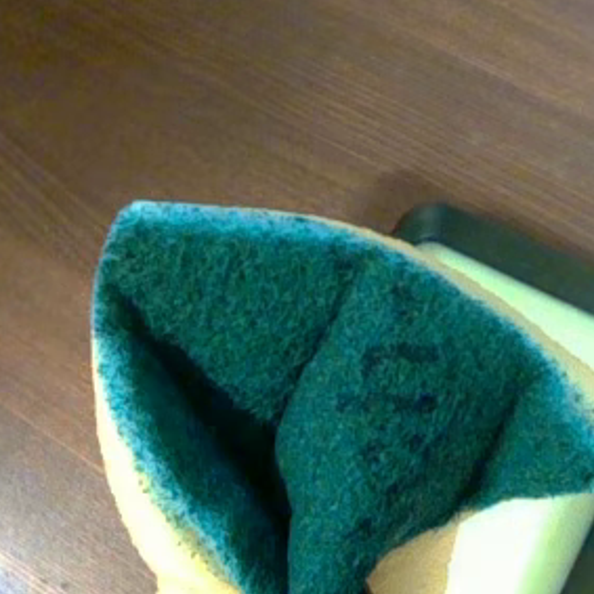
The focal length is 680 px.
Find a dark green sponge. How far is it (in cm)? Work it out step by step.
Position in the image: (338, 406)
Endpoints: (144, 468), (463, 294)
Apparent span = sqrt((463 - 144)**2 + (468 - 294)**2) = 363 px
True span ~ 4.6 cm
Distance from the camera = focal length * true span / apparent span = 680 * 4.6 / 363 = 8.6 cm
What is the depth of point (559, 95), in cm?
48.1
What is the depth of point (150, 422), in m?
0.085
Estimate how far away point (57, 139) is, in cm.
50.0
